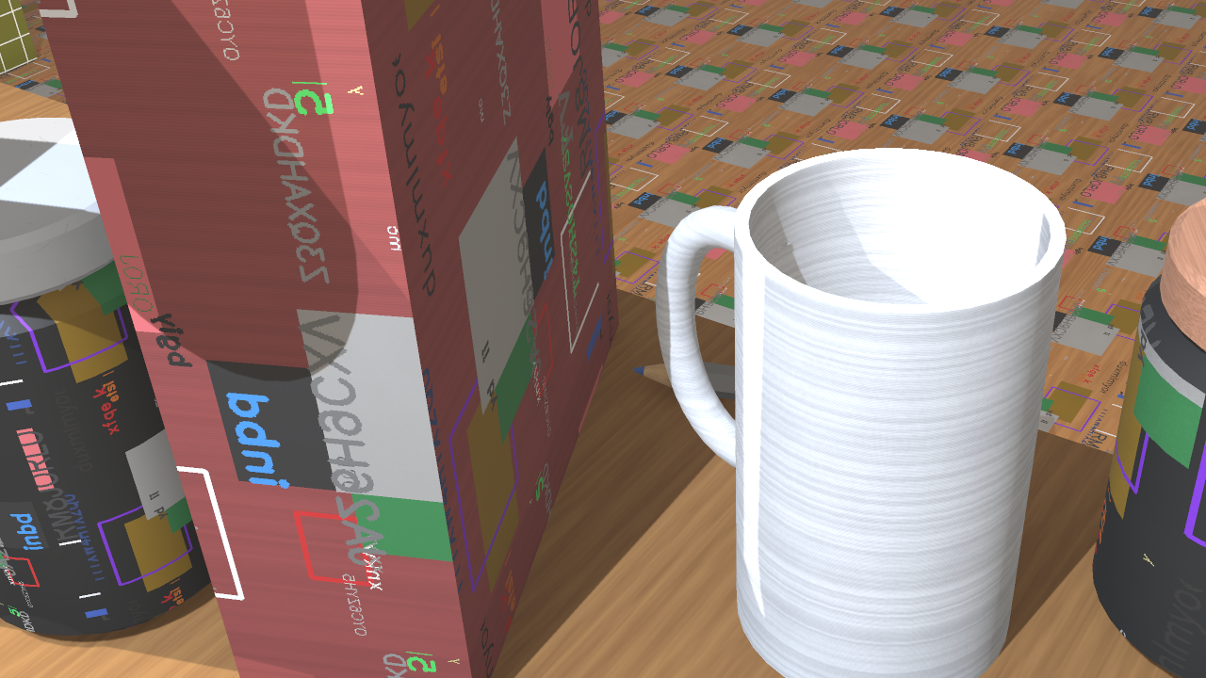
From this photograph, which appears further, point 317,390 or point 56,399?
point 56,399

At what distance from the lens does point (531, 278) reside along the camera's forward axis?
0.348 meters

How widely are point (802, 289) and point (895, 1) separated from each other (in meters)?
2.163

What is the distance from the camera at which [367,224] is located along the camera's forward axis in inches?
10.05

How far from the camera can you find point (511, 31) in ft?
1.033

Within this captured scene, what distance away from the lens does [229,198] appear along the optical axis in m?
0.259

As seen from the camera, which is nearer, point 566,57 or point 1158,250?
point 566,57

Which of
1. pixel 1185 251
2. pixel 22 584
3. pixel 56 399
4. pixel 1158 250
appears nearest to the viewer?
pixel 1185 251

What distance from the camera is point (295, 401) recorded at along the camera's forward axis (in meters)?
0.284

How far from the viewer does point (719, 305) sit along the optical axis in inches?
63.46

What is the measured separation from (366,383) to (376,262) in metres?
0.029

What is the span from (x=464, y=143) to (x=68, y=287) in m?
0.094

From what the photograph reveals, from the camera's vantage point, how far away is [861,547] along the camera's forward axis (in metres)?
0.299

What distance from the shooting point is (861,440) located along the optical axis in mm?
283

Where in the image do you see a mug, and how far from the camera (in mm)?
(874,402), 276 mm

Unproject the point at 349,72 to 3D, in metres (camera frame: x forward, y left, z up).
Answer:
(0.238, 0.043, 0.045)

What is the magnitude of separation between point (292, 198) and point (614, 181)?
1.626 meters

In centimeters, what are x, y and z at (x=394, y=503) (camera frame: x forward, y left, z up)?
(29.5, 4.4, -3.4)
